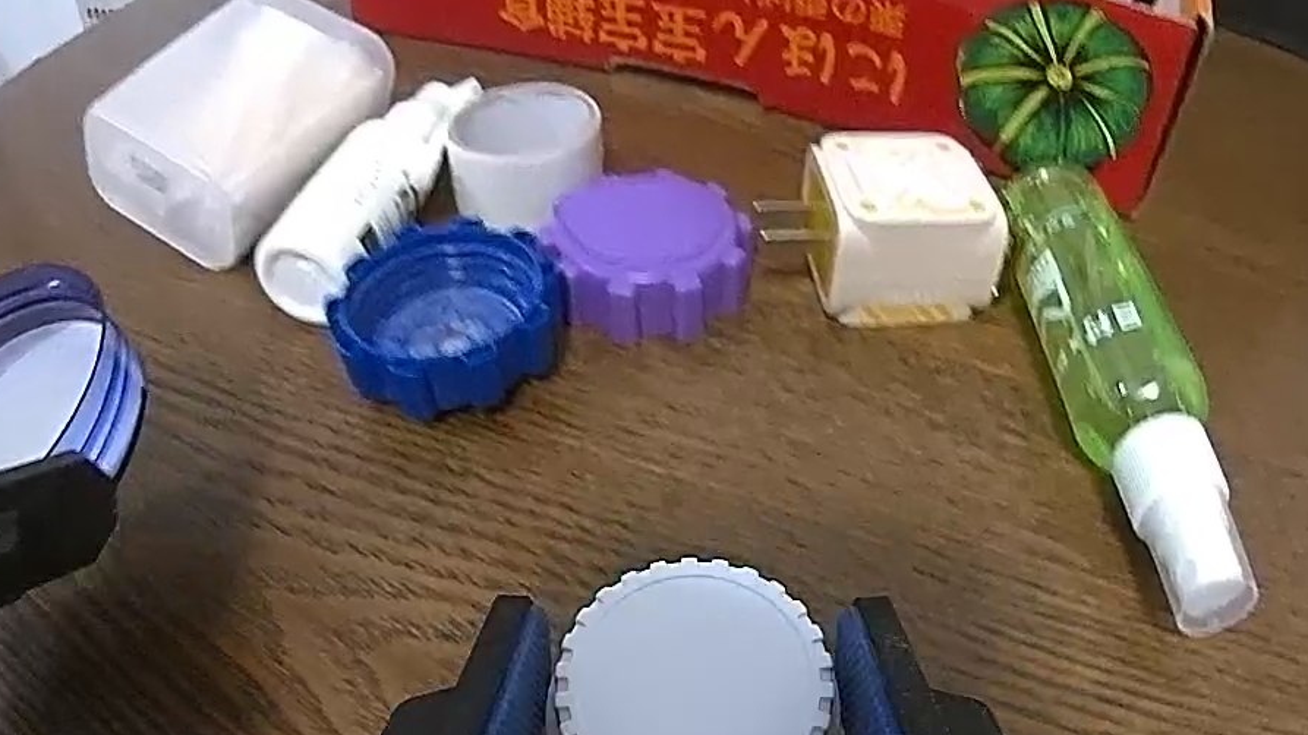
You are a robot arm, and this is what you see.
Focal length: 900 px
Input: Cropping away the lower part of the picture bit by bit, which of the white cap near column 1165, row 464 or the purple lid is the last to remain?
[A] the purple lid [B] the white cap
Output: A
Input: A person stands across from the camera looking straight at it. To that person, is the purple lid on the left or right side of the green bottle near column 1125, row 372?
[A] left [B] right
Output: B
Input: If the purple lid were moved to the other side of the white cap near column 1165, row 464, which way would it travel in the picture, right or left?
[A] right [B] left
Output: A
